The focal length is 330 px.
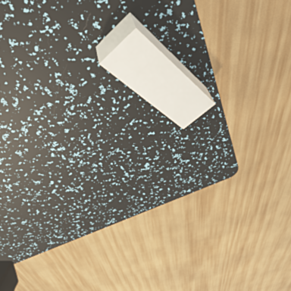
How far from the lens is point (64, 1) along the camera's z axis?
0.615ft

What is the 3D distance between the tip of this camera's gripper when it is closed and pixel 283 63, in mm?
205

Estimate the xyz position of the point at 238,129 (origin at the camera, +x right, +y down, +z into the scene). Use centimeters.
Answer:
(8.2, -1.4, 29.0)

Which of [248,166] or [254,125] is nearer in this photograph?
[254,125]

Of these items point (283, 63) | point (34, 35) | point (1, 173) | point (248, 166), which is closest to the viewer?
point (34, 35)

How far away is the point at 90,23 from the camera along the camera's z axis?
0.652ft

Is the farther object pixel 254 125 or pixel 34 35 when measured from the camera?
pixel 254 125

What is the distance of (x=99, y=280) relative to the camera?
1.450 feet

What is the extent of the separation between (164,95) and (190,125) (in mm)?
60

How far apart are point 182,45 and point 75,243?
246 mm

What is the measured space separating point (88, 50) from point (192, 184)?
17.7cm

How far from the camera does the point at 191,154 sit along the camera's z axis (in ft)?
0.984

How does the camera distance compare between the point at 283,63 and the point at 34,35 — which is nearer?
the point at 34,35

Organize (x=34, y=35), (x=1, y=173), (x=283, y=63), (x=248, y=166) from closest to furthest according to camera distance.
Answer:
(x=34, y=35) → (x=283, y=63) → (x=1, y=173) → (x=248, y=166)

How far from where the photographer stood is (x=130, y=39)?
0.189 metres

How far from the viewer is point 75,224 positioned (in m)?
0.340

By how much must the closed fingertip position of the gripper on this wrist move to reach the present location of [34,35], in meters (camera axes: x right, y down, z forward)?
(-0.071, -0.100, 0.100)

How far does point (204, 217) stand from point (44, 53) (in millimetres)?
262

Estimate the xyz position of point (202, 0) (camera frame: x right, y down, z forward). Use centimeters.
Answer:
(3.5, -8.8, 20.2)

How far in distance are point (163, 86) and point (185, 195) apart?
0.159 metres

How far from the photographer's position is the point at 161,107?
0.228 m

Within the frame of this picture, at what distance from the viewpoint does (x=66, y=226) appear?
0.340 meters

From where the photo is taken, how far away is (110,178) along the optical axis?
0.988ft

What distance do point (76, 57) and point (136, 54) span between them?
0.135ft

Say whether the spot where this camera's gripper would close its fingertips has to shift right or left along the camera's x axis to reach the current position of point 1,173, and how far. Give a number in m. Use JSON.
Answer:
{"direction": "left", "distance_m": 0.121}

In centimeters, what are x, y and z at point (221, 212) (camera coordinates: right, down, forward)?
(8.9, 7.8, 38.5)
